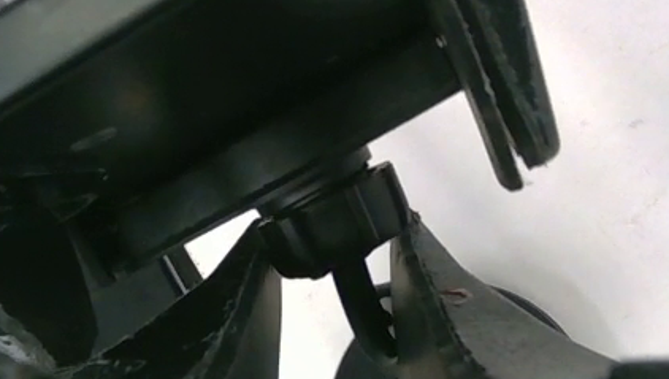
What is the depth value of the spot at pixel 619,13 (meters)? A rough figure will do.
~0.37 metres
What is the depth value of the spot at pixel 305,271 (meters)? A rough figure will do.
~0.12 metres
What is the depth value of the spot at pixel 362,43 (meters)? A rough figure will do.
~0.09 metres
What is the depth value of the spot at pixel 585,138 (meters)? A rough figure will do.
~0.35 metres
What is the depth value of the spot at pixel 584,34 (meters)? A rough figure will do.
~0.37 metres
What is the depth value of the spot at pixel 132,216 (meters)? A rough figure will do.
~0.11 metres
